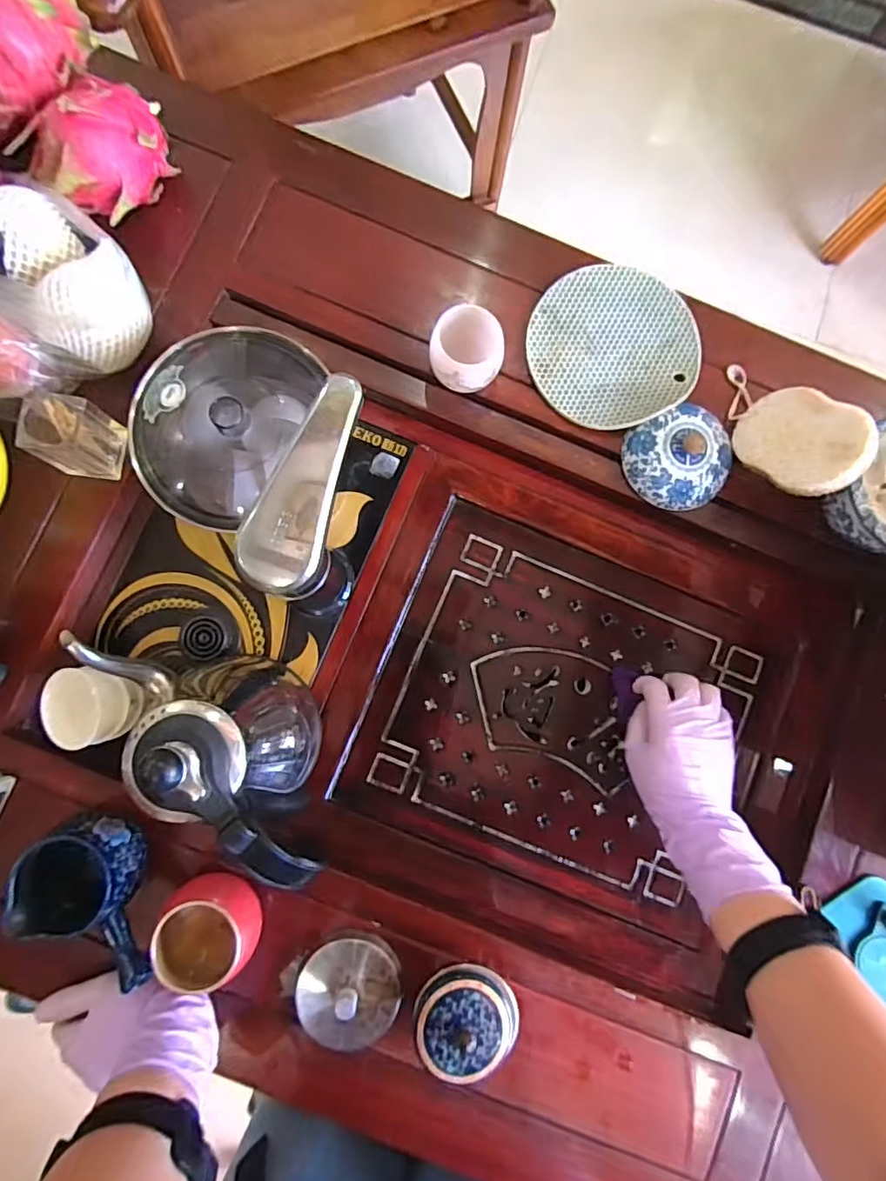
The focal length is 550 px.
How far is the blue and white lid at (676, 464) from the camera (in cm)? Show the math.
Opposite edges: (620, 457), (732, 457)
Real size ≈ 10.2 cm
Size in pixels = 732 - 620 = 112 px
Depth = focal length · real size / size in pixels = 550 · 10.2 / 112 = 50.1 cm
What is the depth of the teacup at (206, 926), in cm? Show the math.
Opposite edges: (206, 873), (206, 994)
Real size ≈ 9.5 cm
Size in pixels = 994 - 873 = 121 px
Depth = focal length · real size / size in pixels = 550 · 9.5 / 121 = 43.2 cm
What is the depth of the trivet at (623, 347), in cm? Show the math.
Opposite edges: (524, 347), (701, 347)
Real size ≈ 16.7 cm
Size in pixels = 701 - 524 = 177 px
Depth = focal length · real size / size in pixels = 550 · 16.7 / 177 = 51.9 cm
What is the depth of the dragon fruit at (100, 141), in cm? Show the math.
Opposite edges: (38, 112), (157, 201)
Real size ≈ 12.4 cm
Size in pixels = √((157 - 38)² + (201 - 112)²) = 149 px
Depth = focal length · real size / size in pixels = 550 · 12.4 / 149 = 45.8 cm
